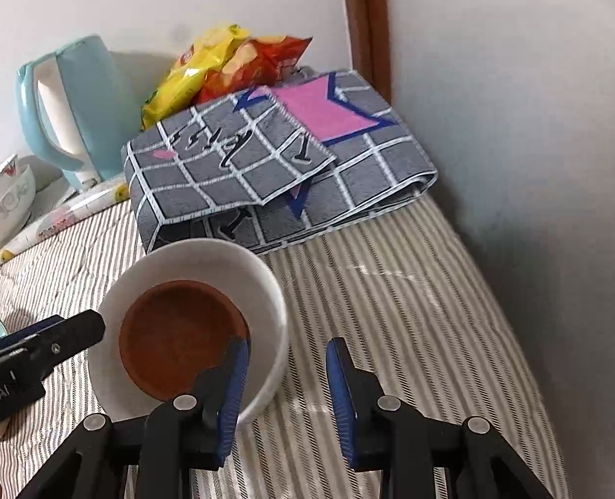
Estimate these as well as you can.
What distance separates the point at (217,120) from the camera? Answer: 26.9 centimeters.
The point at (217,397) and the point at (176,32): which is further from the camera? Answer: The point at (176,32).
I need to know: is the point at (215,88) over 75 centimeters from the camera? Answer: No.
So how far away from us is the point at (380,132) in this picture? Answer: 25.2 centimeters.
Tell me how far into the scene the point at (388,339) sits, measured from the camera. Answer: 18.9 centimeters.
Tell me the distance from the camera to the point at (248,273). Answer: 16.8 centimeters.
